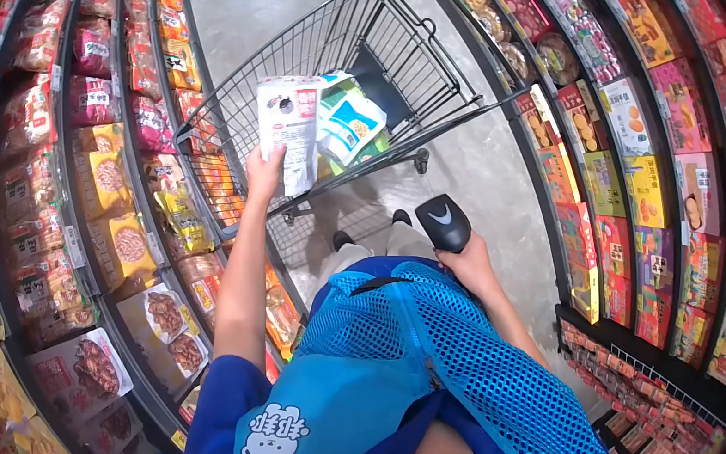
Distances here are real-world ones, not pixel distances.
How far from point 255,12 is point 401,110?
1.175 m

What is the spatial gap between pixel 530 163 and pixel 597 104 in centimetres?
60.6

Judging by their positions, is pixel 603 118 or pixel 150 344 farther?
pixel 603 118

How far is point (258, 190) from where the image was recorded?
475 millimetres

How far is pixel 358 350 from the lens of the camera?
0.295m

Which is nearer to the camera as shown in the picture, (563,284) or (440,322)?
(440,322)

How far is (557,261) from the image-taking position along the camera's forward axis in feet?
4.470

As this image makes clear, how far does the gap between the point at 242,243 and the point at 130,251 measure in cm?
38.4

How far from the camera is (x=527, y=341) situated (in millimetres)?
372

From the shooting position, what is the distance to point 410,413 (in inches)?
6.70

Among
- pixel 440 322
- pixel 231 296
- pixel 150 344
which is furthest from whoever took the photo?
pixel 150 344

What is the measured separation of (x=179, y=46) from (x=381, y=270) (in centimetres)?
152.6

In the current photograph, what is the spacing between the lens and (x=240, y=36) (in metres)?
1.197

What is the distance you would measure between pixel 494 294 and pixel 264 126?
0.489 meters

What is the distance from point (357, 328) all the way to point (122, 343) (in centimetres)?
48.3

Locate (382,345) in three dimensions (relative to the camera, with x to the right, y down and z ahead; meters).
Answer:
(0.022, 0.130, 0.292)

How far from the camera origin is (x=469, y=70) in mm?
1338

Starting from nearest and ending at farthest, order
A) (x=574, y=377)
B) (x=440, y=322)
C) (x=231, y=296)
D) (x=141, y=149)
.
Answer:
(x=440, y=322) → (x=231, y=296) → (x=141, y=149) → (x=574, y=377)

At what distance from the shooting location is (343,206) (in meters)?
1.382

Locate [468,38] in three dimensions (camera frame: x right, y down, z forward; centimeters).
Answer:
(59.4, -102.8, 122.8)

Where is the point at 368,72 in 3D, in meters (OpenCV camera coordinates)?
(0.020, -0.478, 0.786)

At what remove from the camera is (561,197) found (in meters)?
1.147

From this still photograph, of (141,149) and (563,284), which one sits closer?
(141,149)
